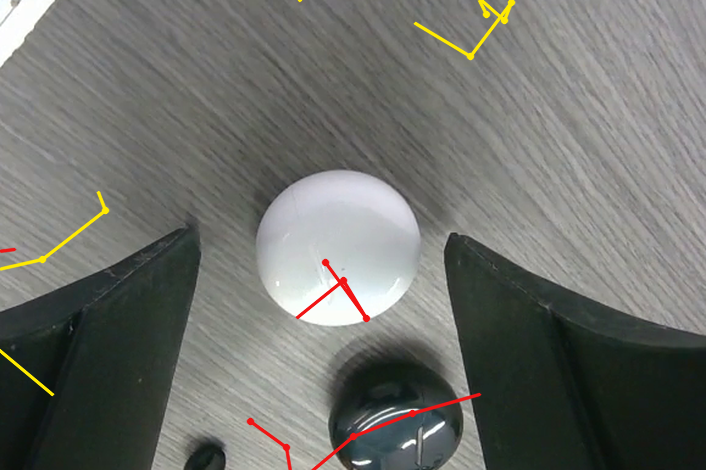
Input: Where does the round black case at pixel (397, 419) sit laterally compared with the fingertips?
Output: right by 2.6 cm
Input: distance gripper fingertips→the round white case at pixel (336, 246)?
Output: ~2.0 cm
